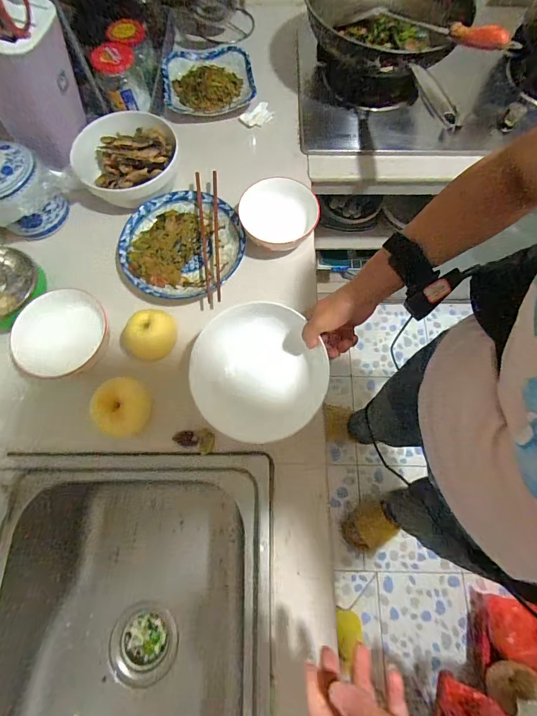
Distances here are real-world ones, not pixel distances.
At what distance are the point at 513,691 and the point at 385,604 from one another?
1.034 feet

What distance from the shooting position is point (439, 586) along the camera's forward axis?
3.854ft

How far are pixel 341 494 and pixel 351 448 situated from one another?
14.4cm

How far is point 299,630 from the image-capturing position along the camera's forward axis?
1.510 feet

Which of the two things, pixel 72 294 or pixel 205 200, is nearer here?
pixel 72 294

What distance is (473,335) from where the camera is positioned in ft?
1.290

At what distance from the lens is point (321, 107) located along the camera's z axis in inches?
24.39

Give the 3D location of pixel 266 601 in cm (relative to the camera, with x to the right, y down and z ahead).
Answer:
(-0.1, 28.3, 48.0)

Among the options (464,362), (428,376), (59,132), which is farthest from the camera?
(59,132)

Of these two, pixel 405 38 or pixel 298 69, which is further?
pixel 298 69

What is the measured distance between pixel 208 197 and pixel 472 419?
503mm

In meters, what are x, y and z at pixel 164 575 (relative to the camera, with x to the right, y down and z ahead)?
(-0.179, 0.362, 0.684)

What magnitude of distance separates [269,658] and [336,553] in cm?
79.1

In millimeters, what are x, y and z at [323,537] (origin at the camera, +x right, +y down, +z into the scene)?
(71, 218, 493)

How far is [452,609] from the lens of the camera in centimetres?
116.1

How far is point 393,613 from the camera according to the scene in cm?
115.9

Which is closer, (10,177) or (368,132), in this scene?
(10,177)

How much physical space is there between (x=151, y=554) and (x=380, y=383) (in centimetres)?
90.1

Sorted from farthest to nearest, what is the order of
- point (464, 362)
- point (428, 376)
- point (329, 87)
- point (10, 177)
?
point (329, 87)
point (10, 177)
point (428, 376)
point (464, 362)

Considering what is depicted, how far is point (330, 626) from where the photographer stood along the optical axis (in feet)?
1.497

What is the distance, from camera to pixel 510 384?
0.972 ft

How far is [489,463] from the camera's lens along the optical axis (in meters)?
0.347

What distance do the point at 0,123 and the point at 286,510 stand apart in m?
0.729
